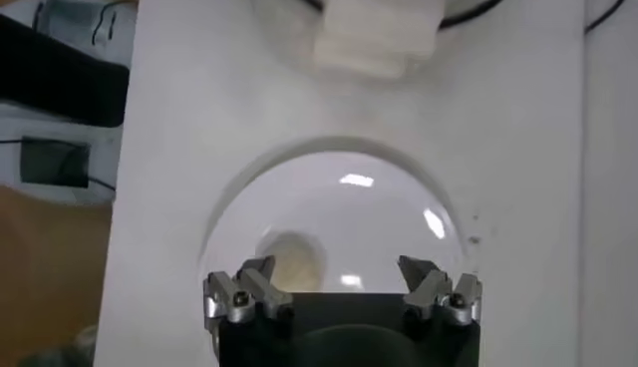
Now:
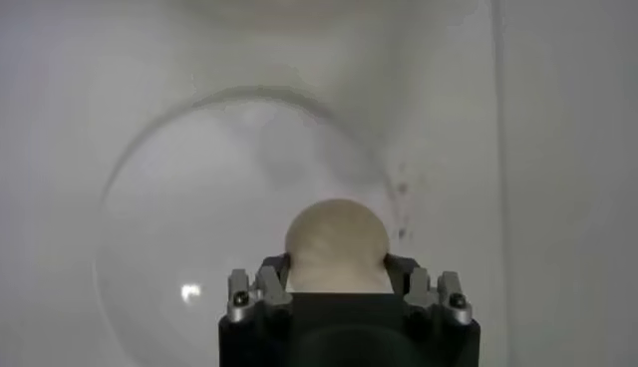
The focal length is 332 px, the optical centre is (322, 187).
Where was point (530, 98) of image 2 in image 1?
[579, 191]
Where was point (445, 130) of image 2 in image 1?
[494, 217]
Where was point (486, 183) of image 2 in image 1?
[530, 267]
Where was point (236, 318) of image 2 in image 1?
on the gripper
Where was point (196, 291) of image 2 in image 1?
hidden
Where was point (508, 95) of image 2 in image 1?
[557, 187]
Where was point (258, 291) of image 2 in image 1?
on the gripper
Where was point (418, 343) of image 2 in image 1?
on the gripper
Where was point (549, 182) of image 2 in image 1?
[592, 272]
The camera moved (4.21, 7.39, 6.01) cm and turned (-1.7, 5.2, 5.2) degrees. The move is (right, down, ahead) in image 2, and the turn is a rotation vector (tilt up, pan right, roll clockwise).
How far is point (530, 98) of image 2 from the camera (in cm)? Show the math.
In image 1: (579, 191)
Lens distortion: small
Without the rotation = (579, 191) rotated by (1.7, -5.2, -5.2) degrees = (533, 161)
Disparity in y = 161 - 98 = 63 px
Pixels from centre = 161 - 187 = -26 px
Depth = (focal length * move down - pixels from centre * move ahead) / disparity = (332 * 7.39 - (-26) * 6.01) / 63 = (2453.48 - (-156.26)) / 63 = 2609.74 / 63 = 41.4 cm
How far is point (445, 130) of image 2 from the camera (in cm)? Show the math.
In image 1: (494, 217)
Lens distortion: small
Without the rotation = (494, 217) rotated by (1.7, -5.2, -5.2) degrees = (459, 192)
Disparity in y = 192 - 130 = 62 px
Pixels from centre = 192 - 187 = 5 px
Depth = (focal length * move down - pixels from centre * move ahead) / disparity = (332 * 7.39 - 5 * 6.01) / 62 = (2453.48 - 30.05) / 62 = 2423.43 / 62 = 39.1 cm
